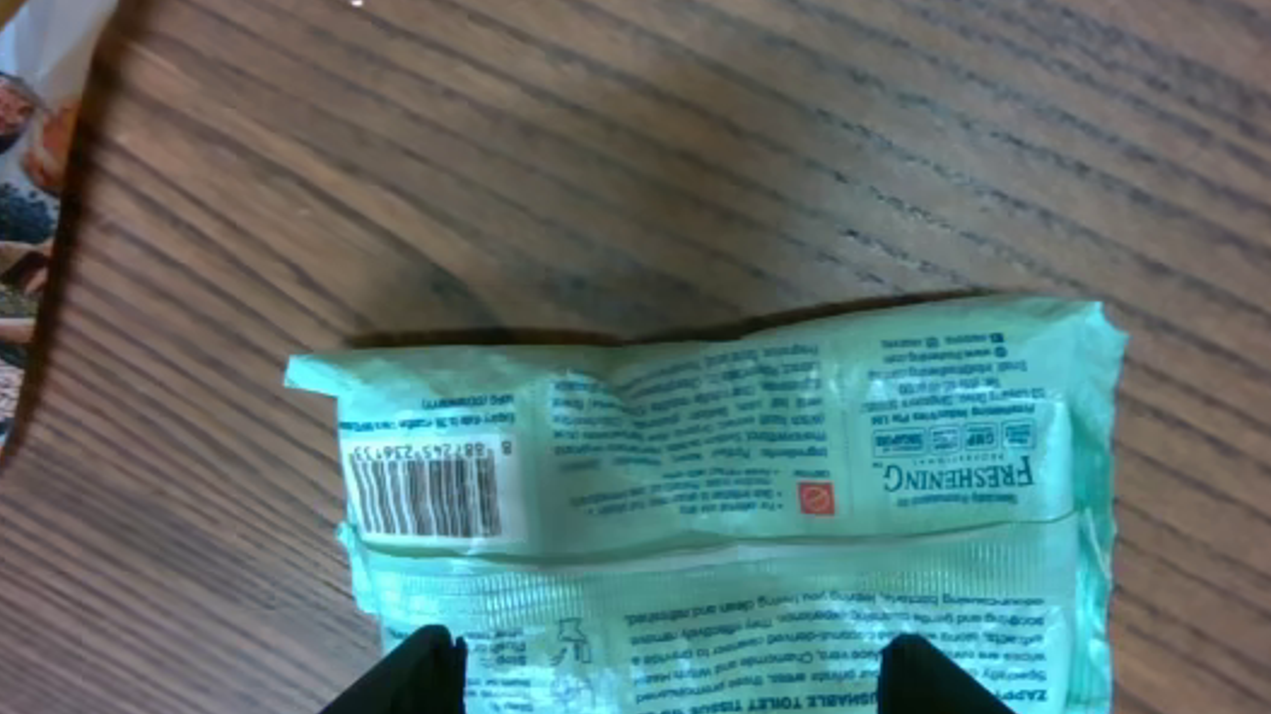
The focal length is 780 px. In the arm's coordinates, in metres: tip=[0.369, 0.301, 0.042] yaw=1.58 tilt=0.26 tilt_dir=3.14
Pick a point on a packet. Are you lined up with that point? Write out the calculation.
Packet: at (676, 517)
Where the gripper would land: (691, 593)
Error right in the picture: about -0.002 m
Error up in the picture: about 0.012 m
Picture right, in the arm's axes = (cos(yaw), sin(yaw)) = (cos(1.58), sin(1.58)) = (-0.009, 1.000)
Picture up, in the arm's axes = (-sin(yaw), cos(yaw)) = (-1.000, -0.009)
Move = error right * picture right + error up * picture up = -0.002 * (-0.009, 1.000) + 0.012 * (-1.000, -0.009) = (-0.012, -0.002) m
Goal = tip + move = (0.369, 0.301) + (-0.012, -0.002) = (0.357, 0.299) m
Length of the move = sqrt((-0.012)^2 + (-0.002)^2) = 0.012 m
Lined up (within 0.02 m)? 0.012 < 0.02, so yes
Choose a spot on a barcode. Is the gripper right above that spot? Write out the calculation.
Barcode: at (423, 495)
Where the gripper would land: (691, 593)
Error right in the picture: about -0.040 m
Error up in the picture: about 0.014 m
Picture right, in the arm's axes = (cos(yaw), sin(yaw)) = (cos(1.58), sin(1.58)) = (-0.009, 1.000)
Picture up, in the arm's axes = (-sin(yaw), cos(yaw)) = (-1.000, -0.009)
Move = error right * picture right + error up * picture up = -0.040 * (-0.009, 1.000) + 0.014 * (-1.000, -0.009) = (-0.014, -0.040) m
Goal = tip + move = (0.369, 0.301) + (-0.014, -0.040) = (0.355, 0.261) m
Length of the move = sqrt((-0.014)^2 + (-0.040)^2) = 0.042 m
Lined up (within 0.02 m)? 0.042 >= 0.02, so no
